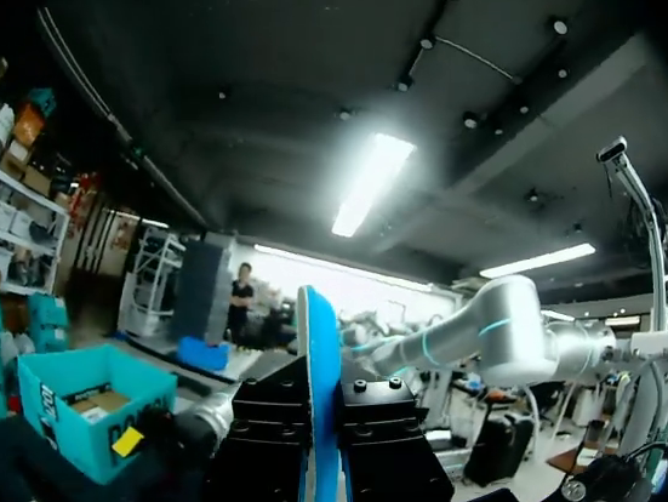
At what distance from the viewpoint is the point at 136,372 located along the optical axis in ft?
1.831

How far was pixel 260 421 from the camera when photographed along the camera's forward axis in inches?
2.56

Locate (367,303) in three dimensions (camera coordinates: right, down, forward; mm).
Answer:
(636, 975, 4677)

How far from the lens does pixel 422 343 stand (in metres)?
0.445

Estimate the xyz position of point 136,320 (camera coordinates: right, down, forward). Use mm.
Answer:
(-2983, 1009, 2922)

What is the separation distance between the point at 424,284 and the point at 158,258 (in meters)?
4.807

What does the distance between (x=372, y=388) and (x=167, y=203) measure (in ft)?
15.850

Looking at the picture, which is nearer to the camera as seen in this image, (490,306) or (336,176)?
(490,306)

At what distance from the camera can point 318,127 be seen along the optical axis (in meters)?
2.283

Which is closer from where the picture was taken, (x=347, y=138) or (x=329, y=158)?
(x=347, y=138)

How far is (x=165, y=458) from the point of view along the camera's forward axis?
190mm

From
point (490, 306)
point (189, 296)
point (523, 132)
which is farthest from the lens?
point (189, 296)

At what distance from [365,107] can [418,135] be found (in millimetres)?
550

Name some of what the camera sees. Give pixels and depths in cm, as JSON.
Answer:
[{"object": "insole", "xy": [319, 434], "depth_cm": 7.7}]

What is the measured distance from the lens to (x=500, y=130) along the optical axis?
1.584 m

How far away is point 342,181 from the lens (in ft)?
9.982

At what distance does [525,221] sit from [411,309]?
107.87 inches

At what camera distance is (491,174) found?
1.931 m
